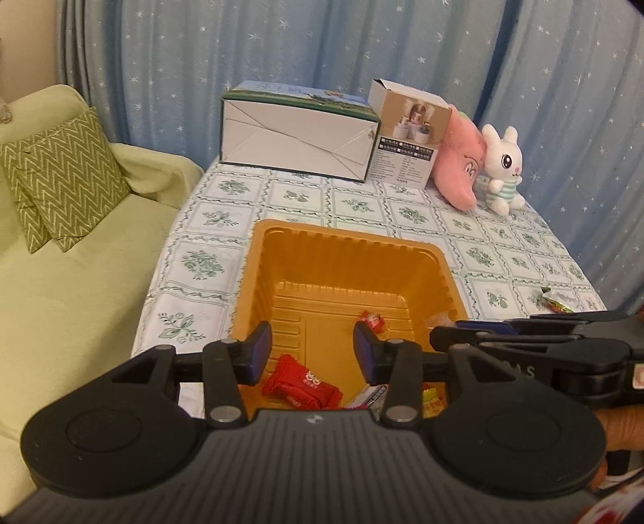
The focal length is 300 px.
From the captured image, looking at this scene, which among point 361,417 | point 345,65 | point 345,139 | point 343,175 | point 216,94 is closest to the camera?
point 361,417

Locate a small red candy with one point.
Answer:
[373,321]

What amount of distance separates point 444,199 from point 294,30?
592 mm

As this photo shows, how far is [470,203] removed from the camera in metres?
0.515

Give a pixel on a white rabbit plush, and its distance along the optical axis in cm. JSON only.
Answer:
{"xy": [503, 169], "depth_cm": 51.4}

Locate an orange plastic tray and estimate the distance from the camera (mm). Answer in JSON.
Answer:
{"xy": [346, 250], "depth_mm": 326}

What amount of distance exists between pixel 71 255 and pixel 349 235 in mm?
867

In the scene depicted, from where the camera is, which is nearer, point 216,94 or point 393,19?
point 393,19

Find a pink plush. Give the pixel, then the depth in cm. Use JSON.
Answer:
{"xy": [459, 169], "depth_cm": 53.6}

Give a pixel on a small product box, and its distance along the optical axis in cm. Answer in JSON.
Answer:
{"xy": [407, 141], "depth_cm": 51.4}

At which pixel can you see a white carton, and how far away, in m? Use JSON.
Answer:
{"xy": [298, 133], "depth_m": 0.487}

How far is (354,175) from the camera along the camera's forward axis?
0.539m

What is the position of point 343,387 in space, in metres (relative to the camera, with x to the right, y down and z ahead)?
(0.027, 0.124, 0.262)

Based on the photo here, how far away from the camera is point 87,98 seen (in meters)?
0.841

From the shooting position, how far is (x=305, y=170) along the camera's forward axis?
53.1 centimetres

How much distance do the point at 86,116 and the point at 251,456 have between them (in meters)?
1.160

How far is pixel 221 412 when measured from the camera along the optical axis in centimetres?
6.1

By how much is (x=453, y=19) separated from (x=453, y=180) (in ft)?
1.477

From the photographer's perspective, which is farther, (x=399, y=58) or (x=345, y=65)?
(x=345, y=65)

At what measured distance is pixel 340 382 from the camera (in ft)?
0.868

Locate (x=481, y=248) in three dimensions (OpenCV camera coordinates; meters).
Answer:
(0.290, -0.012, 0.463)

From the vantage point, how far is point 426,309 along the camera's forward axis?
31.2 cm

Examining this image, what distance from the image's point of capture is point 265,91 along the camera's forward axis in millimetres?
501
